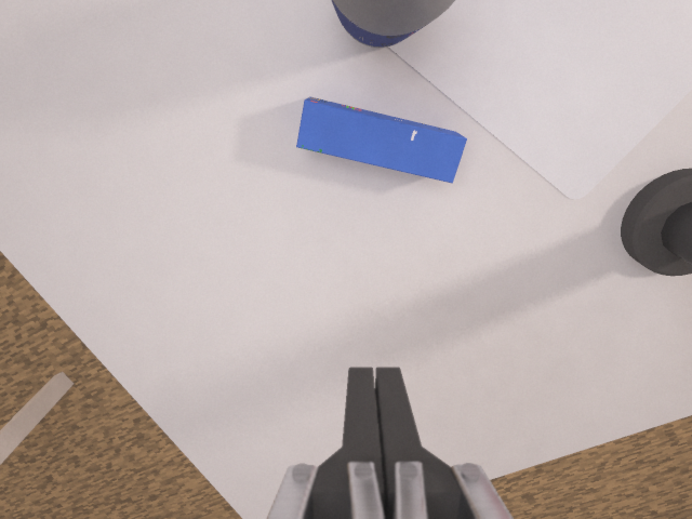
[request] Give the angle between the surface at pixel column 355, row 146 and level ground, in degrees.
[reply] 0
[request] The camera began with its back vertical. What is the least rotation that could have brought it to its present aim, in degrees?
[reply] 66
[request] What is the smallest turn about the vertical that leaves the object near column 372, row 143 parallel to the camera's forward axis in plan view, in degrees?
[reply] 81
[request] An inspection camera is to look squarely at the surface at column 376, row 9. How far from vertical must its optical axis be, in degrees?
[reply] 64
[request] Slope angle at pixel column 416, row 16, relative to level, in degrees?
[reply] 63
